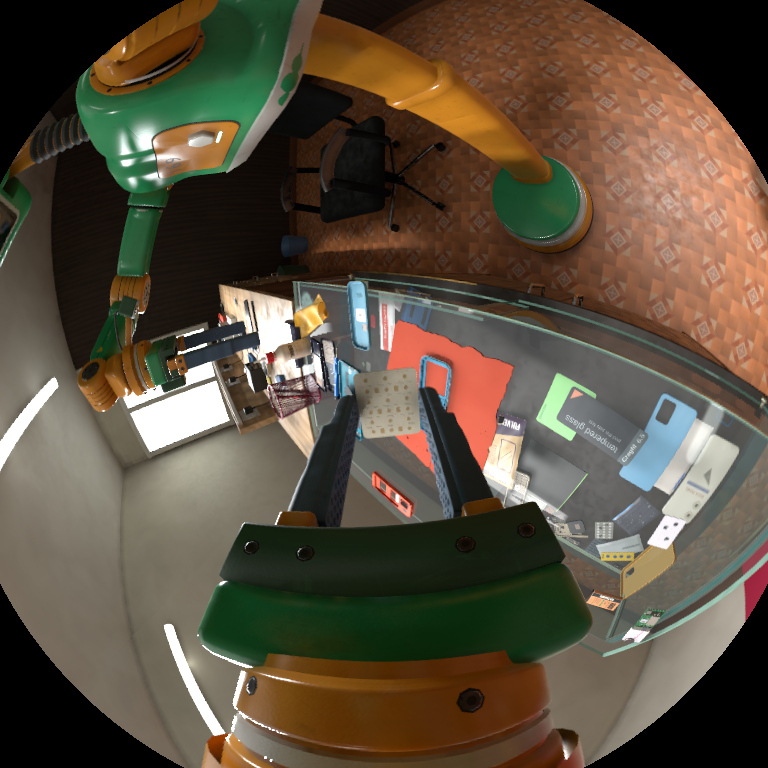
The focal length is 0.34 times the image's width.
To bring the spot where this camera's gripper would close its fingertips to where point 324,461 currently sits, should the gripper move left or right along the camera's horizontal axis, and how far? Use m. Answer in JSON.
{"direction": "left", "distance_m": 0.027}

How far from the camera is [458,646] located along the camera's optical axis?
0.087 ft

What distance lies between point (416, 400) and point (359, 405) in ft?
0.120

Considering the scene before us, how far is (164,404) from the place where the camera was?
2.068 metres

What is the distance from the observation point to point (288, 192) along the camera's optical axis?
40.05 inches

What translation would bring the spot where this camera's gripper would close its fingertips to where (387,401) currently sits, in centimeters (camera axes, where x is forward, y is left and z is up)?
(-0.2, 0.1, 0.1)

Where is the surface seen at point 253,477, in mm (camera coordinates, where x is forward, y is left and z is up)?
(2051, 1178, -844)

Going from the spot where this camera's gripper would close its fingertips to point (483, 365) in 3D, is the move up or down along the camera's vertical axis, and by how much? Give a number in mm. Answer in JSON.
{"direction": "up", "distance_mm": 32}

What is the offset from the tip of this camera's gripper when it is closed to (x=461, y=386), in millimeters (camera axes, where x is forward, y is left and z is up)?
(126, -87, 9)

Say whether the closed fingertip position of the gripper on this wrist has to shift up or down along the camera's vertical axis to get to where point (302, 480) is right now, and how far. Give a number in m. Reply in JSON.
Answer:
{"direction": "down", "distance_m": 0.024}

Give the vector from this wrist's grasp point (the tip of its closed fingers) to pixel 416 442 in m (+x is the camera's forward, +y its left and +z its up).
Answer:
(0.226, -0.047, -0.078)

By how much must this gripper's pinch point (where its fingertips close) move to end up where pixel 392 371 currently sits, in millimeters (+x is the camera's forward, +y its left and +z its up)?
(-9, -2, 20)

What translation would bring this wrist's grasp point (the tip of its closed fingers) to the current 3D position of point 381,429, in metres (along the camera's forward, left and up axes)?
(0.005, 0.004, -0.018)

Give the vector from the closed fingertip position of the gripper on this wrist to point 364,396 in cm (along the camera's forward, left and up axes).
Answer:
(-0.3, 1.5, 0.4)

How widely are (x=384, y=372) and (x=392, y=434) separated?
0.045 meters

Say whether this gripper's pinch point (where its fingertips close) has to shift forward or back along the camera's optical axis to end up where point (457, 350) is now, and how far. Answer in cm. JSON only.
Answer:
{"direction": "forward", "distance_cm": 11.5}

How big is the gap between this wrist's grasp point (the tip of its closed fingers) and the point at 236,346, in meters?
0.217

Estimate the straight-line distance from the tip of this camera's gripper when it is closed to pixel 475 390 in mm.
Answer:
150

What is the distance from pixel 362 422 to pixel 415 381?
0.045 meters

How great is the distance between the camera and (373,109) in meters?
1.109
